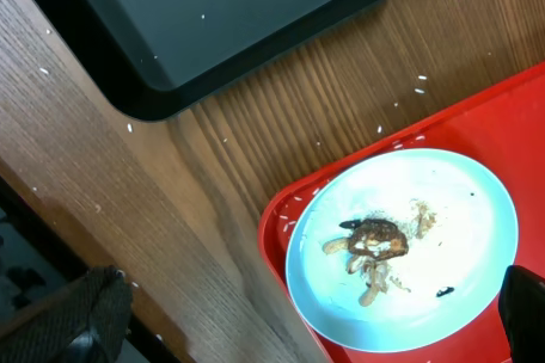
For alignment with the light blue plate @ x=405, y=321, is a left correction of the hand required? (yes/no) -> no
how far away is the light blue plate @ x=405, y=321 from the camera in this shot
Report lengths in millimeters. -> approximately 337mm
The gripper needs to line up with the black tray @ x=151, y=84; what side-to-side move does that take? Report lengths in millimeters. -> left: 106mm
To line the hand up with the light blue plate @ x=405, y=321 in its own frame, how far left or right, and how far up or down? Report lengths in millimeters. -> right: 79mm, down: 212mm
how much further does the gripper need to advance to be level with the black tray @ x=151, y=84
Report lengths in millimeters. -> approximately 173mm
